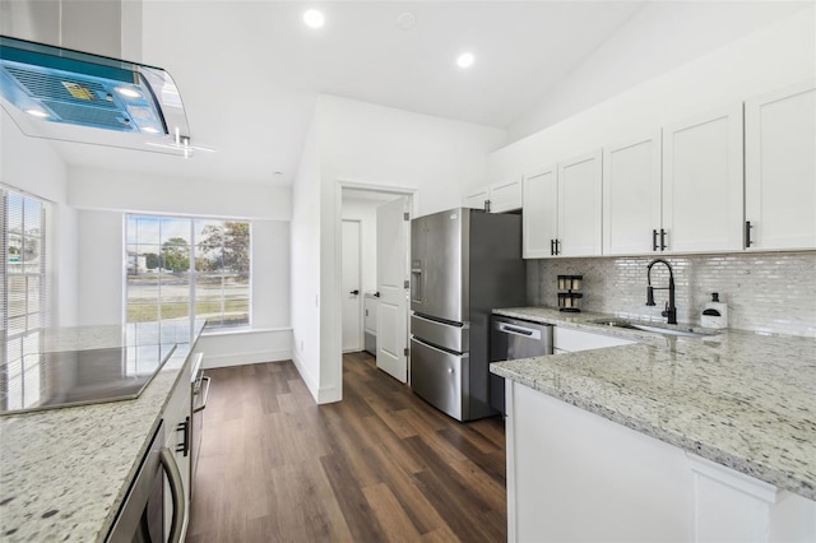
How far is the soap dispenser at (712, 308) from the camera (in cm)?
203.7
